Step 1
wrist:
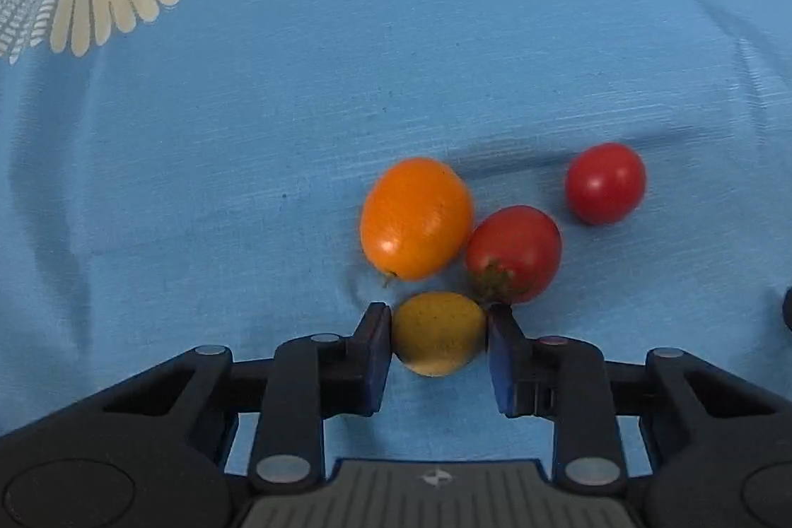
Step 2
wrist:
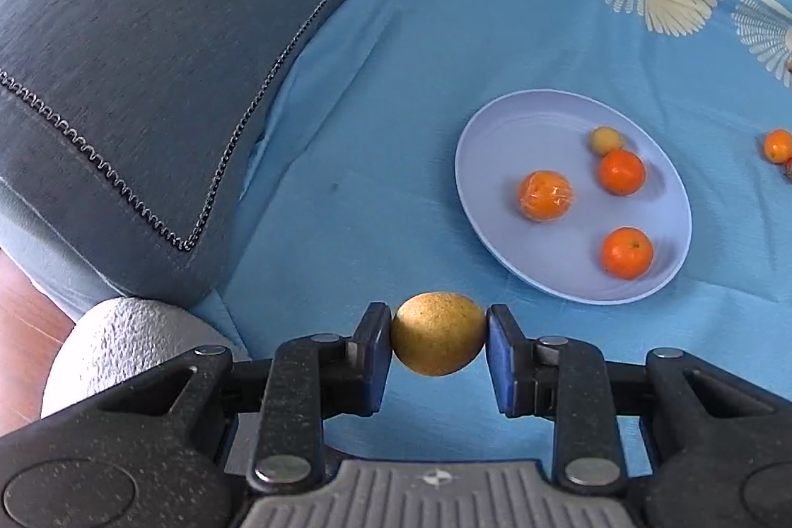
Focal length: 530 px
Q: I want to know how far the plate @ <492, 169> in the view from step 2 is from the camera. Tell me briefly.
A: About 39 centimetres from the camera.
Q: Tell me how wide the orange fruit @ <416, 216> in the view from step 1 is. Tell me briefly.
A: Probably around 3 centimetres.
